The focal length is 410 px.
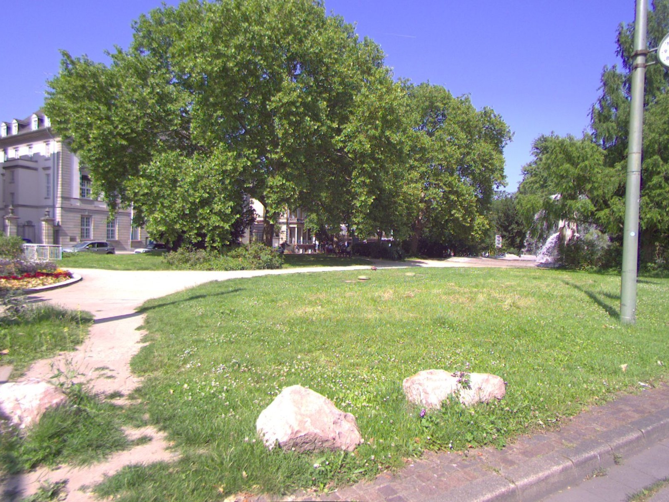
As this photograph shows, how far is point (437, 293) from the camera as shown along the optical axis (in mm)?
8987

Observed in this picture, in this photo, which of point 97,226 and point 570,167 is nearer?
point 570,167

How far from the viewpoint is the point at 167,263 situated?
21.0 metres

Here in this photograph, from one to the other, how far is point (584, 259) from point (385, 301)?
2554 cm

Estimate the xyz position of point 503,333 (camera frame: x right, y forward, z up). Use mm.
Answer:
(2483, 6164, -1168)

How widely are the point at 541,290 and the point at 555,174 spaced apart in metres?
18.8

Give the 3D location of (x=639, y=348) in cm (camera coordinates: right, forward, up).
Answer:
(411, 569, -126)

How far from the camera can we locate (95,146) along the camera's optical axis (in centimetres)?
2393

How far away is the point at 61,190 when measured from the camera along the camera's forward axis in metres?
47.2

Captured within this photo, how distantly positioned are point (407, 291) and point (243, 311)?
3642mm

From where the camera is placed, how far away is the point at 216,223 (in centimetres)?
2340

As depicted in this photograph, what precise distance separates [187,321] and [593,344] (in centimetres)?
596

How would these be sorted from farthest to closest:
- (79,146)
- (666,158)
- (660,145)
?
(79,146) > (666,158) > (660,145)

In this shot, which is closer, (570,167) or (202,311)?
(202,311)

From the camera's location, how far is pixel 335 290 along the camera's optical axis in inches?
353

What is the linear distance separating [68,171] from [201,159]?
33.1 m

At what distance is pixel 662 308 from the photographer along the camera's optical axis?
952cm

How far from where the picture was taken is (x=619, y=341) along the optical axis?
6.16 m

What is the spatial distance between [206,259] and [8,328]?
16.4 metres

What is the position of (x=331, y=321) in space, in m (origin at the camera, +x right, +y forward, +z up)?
(-0.05, 6.13, -1.01)

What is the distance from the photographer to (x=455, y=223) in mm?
46997

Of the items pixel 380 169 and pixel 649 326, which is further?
pixel 380 169

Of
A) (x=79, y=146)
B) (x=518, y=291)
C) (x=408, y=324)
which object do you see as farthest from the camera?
(x=79, y=146)
